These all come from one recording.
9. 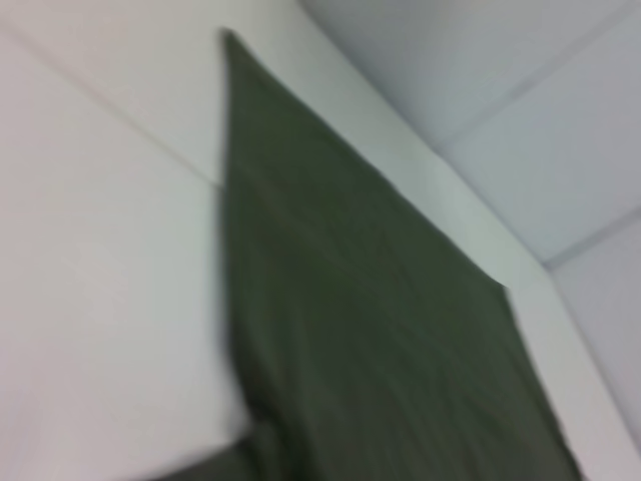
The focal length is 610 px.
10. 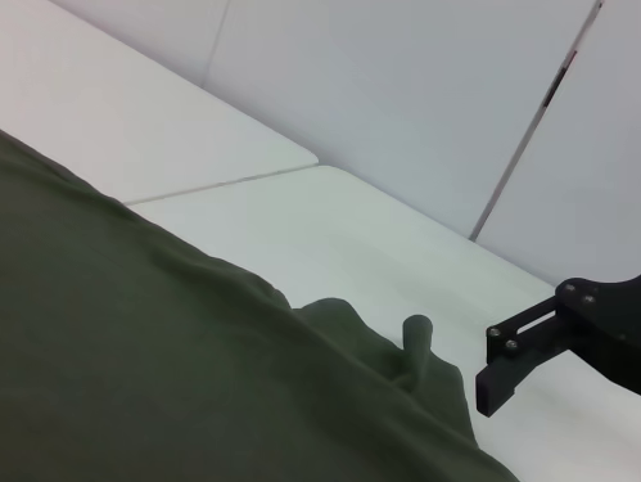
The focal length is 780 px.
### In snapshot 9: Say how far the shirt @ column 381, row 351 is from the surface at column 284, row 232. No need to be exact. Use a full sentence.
Taking depth into account, the shirt @ column 381, row 351 and the surface at column 284, row 232 are 0.12 meters apart.

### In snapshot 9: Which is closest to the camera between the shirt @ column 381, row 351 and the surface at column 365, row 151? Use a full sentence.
Measured from the camera, the closer of the shirt @ column 381, row 351 and the surface at column 365, row 151 is the shirt @ column 381, row 351.

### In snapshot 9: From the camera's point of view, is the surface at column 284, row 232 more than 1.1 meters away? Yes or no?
No.

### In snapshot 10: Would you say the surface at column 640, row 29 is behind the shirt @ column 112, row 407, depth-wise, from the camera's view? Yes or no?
Yes.

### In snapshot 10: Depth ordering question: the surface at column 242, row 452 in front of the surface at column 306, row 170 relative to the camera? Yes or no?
Yes.

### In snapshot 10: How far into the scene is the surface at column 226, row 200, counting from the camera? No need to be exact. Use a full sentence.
The surface at column 226, row 200 is at a depth of 0.68 meters.

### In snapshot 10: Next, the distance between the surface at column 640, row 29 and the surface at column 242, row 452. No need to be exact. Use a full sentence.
A string stretched from the surface at column 640, row 29 to the surface at column 242, row 452 would measure 0.59 meters.

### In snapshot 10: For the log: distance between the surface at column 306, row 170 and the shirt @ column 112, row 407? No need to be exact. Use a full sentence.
In the real scene, the surface at column 306, row 170 and the shirt @ column 112, row 407 are separated by 0.49 meters, point to point.

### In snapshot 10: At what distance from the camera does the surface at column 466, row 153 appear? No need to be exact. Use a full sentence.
The estimated depth of the surface at column 466, row 153 from the camera is 0.84 meters.

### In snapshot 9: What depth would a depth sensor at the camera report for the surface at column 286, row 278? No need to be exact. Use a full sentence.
The range from the camera to the surface at column 286, row 278 is 0.42 meters.

